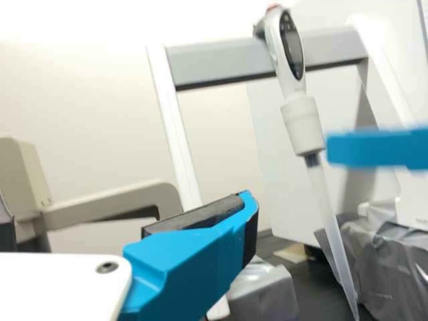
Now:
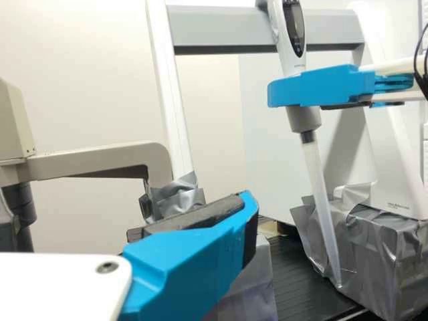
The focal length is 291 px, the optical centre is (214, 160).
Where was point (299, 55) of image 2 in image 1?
[299, 79]
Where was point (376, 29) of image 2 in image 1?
[379, 41]
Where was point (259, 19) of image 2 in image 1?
[257, 47]
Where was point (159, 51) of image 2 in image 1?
[162, 91]
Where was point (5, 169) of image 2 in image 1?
[22, 225]
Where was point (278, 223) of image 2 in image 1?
[305, 245]
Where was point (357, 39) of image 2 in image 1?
[359, 53]
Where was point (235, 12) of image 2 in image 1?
[233, 45]
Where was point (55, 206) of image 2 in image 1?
[82, 244]
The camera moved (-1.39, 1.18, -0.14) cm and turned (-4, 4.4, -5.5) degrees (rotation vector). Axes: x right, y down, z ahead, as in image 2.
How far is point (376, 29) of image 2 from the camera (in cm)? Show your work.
Same point in image 1: (379, 41)
Lens distortion: small
With the camera's turn undone = (379, 41) rotated by (4, -4.4, 5.5) degrees = (366, 37)
Disparity in x = 366 - 376 = -10 px
Pixels from centre = 366 - 214 = 152 px
Depth = (focal length * move right - pixels from centre * move ahead) / disparity = (291 * (-1.39) - 152 * (-0.14)) / (-10) = (-404.49 - (-21.28)) / (-10) = -383.21 / (-10) = 38.3 cm
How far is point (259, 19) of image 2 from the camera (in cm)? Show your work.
Same point in image 1: (257, 47)
Lens distortion: small
With the camera's turn undone = (257, 47) rotated by (4, -4.4, 5.5) degrees = (247, 28)
Disparity in x = 247 - 259 = -12 px
Pixels from centre = 247 - 214 = 33 px
Depth = (focal length * move right - pixels from centre * move ahead) / disparity = (291 * (-1.39) - 33 * (-0.14)) / (-12) = (-404.49 - (-4.62)) / (-12) = -399.87 / (-12) = 33.3 cm
